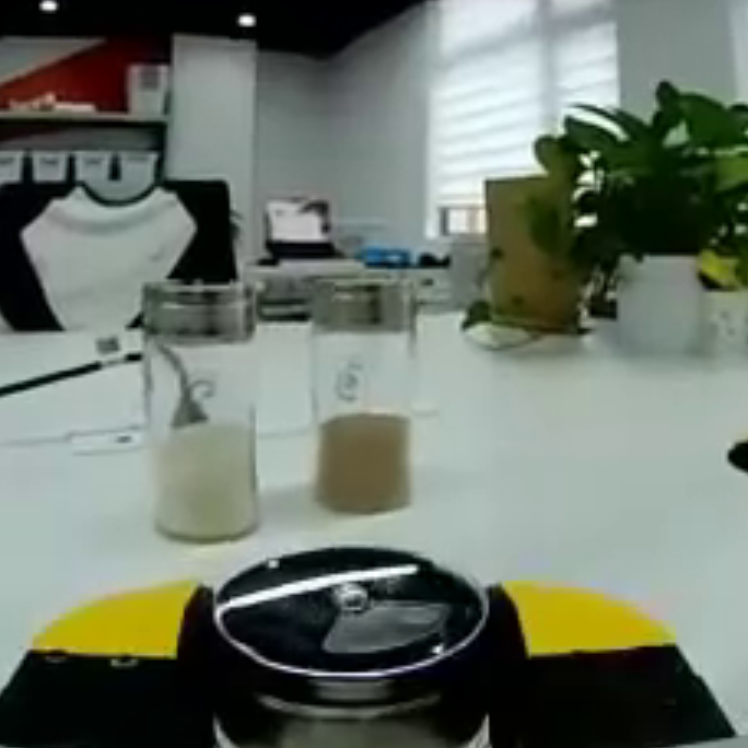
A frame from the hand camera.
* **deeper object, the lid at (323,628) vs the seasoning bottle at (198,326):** The seasoning bottle.
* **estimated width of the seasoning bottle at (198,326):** 2 inches.
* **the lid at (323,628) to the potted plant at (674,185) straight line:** 33 inches.
